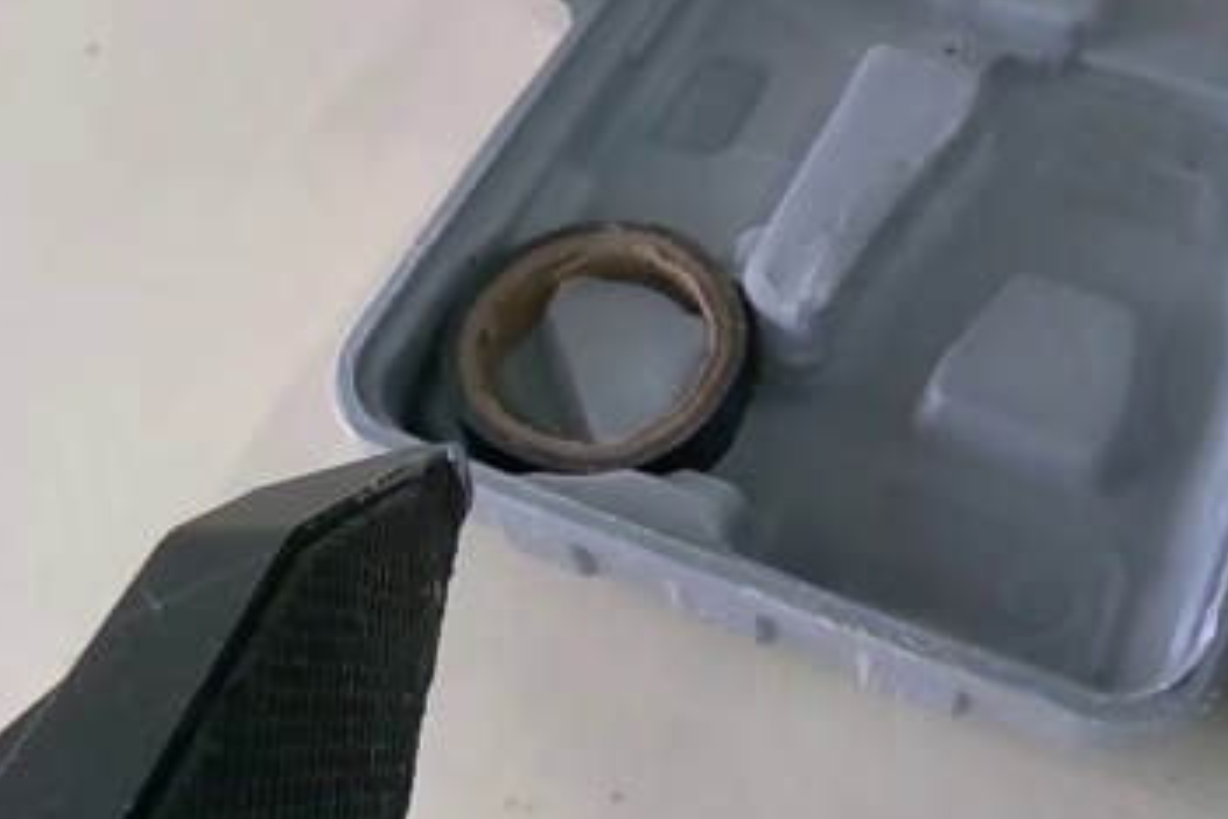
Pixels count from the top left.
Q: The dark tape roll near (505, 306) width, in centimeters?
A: 4.2
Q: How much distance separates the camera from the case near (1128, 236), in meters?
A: 0.210
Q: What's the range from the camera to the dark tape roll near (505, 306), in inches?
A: 7.7
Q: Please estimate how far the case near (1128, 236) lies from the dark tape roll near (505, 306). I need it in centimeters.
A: 9.3
